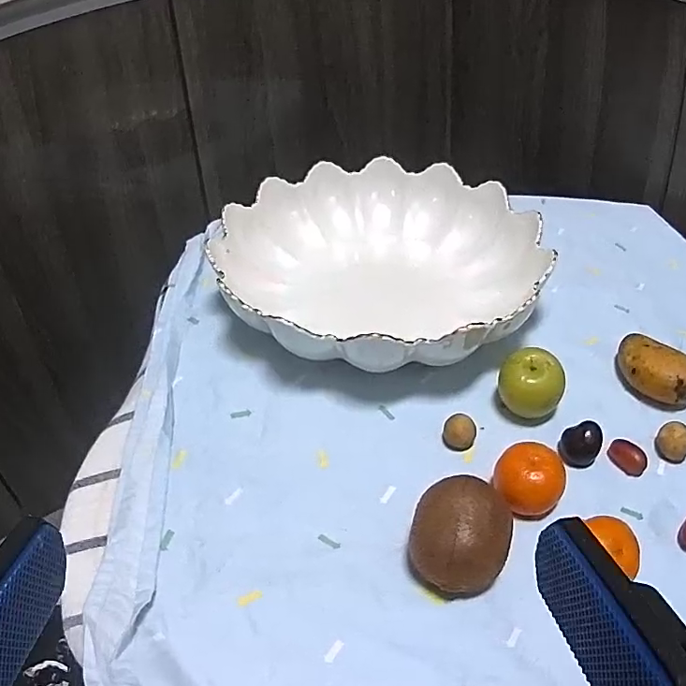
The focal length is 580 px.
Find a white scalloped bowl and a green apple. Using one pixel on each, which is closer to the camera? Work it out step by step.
White scalloped bowl: at (382, 275), depth: about 51.9 cm
Green apple: at (532, 384), depth: about 36.1 cm
Compare the depths: 36.1 < 51.9
Closer: green apple
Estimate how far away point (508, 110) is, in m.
0.751
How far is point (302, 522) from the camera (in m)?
0.336
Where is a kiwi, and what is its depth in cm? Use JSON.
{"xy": [460, 534], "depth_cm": 27.2}
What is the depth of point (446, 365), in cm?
43.1
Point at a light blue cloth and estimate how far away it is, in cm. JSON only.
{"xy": [308, 620], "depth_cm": 28.7}
